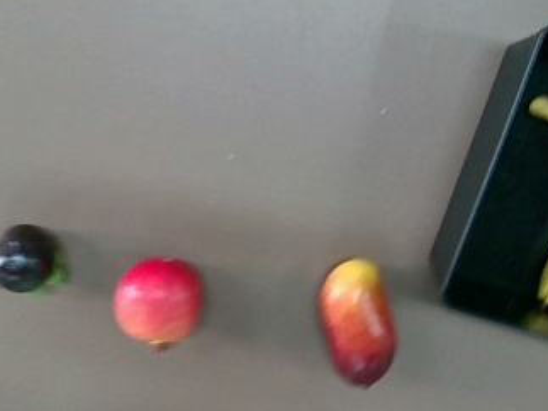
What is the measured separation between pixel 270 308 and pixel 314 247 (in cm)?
7.5

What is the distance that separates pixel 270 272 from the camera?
2.088ft

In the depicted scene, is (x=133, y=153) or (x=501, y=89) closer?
(x=501, y=89)

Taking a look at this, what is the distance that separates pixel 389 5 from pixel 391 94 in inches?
3.05

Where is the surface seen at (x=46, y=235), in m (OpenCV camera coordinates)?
(-0.215, 0.028, 0.623)

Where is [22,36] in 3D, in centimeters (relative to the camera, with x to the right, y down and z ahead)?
(-22.7, -15.2, 59.2)

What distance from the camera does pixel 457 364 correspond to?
0.655m

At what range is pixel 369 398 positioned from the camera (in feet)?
2.175

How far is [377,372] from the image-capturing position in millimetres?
603

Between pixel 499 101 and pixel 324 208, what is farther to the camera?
pixel 324 208

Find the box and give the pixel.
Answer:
(475,211)

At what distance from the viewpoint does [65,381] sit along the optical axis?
0.665m

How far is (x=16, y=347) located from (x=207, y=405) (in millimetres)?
201

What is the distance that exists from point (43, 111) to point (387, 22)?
32.4 cm

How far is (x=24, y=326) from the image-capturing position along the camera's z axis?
65.3 centimetres

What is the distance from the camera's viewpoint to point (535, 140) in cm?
60.7

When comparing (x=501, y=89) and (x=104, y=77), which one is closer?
(x=501, y=89)

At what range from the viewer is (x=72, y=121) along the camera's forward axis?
608mm
